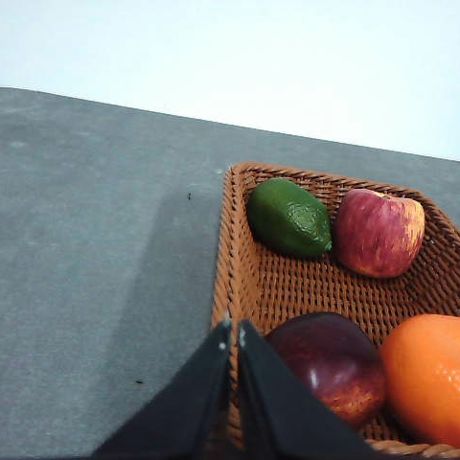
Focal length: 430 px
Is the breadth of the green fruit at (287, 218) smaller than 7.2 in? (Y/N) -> Y
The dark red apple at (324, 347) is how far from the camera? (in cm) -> 21.0 cm
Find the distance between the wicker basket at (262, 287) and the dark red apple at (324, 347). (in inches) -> 5.1 in
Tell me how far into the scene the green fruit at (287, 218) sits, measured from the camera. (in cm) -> 35.4 cm
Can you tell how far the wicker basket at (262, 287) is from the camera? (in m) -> 0.336 m
